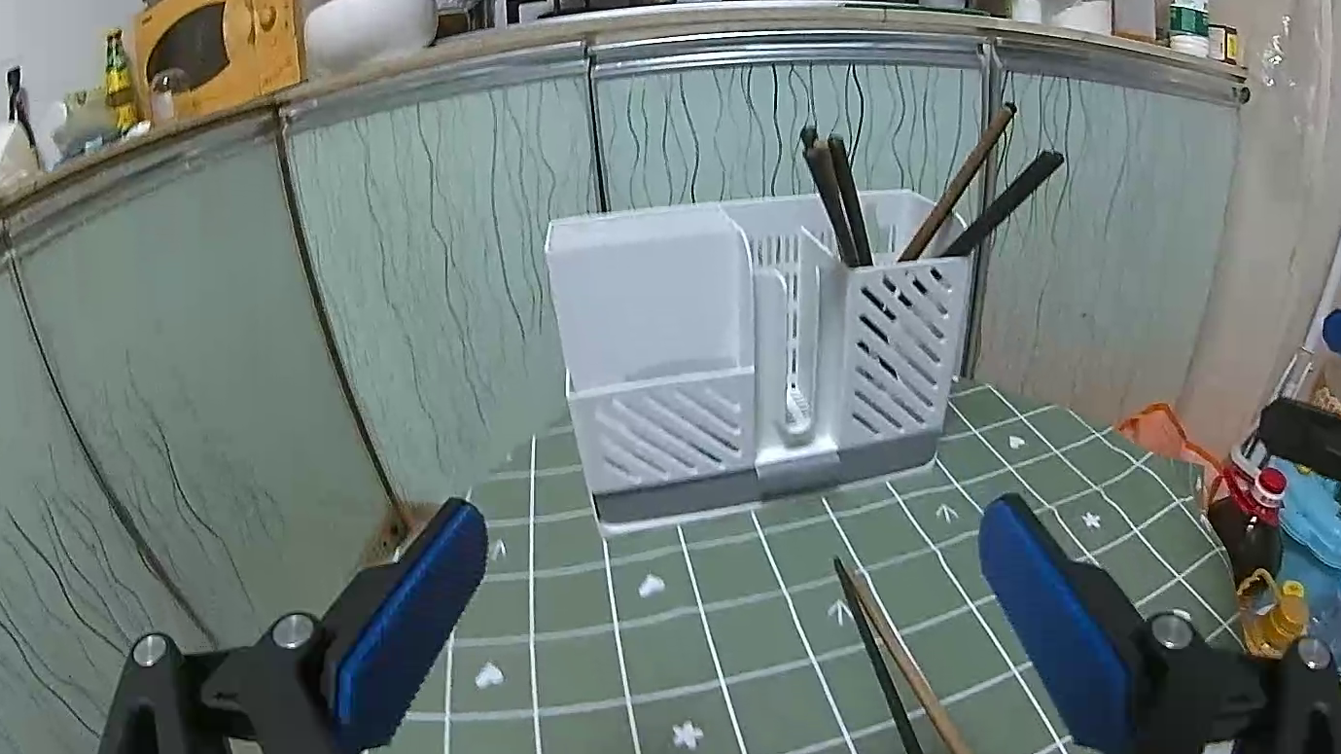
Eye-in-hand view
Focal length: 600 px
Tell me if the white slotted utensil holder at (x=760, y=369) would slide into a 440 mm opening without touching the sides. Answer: yes
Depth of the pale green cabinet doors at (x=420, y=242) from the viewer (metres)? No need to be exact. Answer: about 0.69 m
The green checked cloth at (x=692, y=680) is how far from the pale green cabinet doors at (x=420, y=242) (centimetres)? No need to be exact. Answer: about 64 cm
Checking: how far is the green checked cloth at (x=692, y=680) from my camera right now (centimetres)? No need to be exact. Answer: about 27 cm
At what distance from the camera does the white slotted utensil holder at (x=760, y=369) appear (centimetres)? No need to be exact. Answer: about 34 cm
